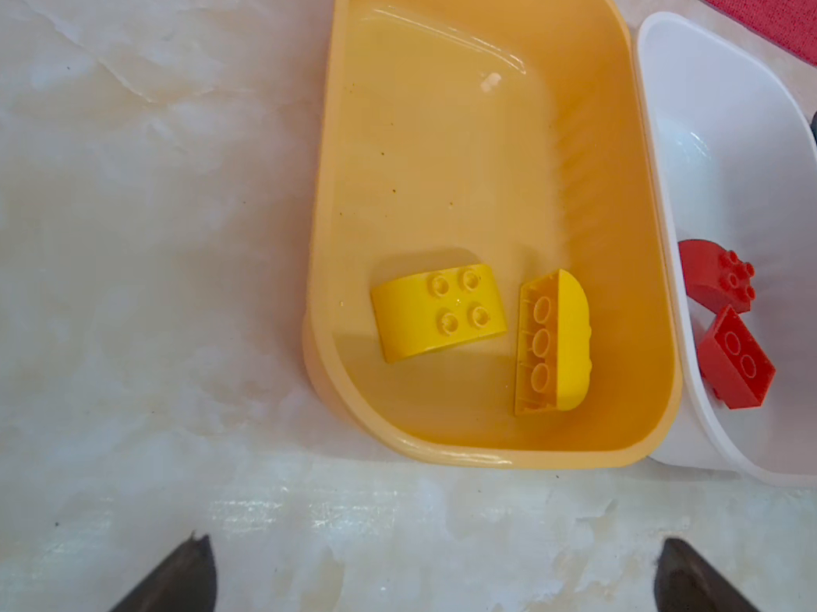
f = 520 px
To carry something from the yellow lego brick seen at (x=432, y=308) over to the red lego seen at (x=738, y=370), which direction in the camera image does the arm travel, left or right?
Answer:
right
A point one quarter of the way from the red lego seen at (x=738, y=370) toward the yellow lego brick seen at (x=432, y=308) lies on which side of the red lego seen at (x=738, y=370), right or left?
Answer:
left
